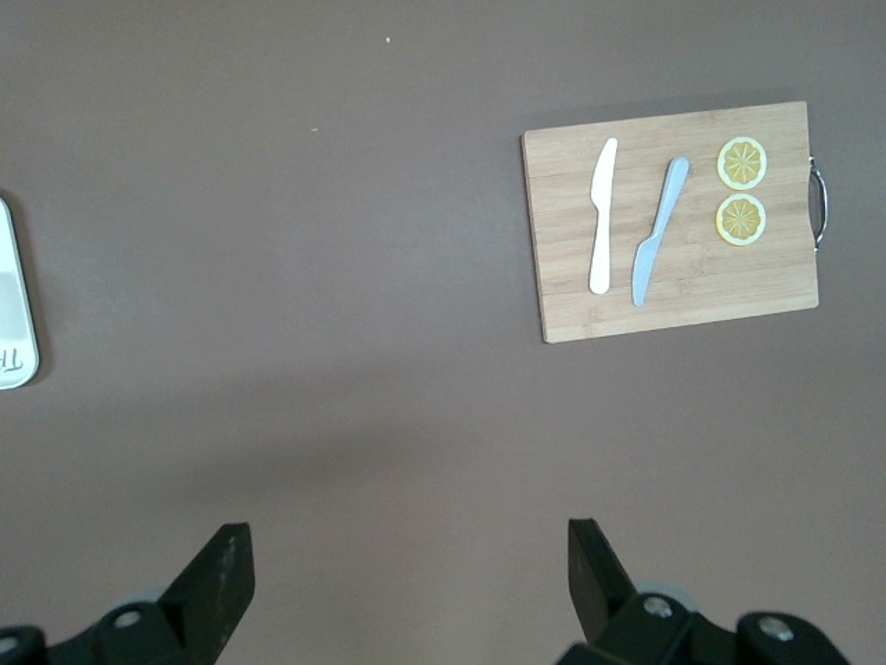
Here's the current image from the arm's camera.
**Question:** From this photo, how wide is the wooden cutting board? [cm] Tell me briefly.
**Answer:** Measured across, the wooden cutting board comes to 32.7 centimetres.

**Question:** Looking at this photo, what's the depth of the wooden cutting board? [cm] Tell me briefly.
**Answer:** The z-distance from the camera to the wooden cutting board is 61.6 centimetres.

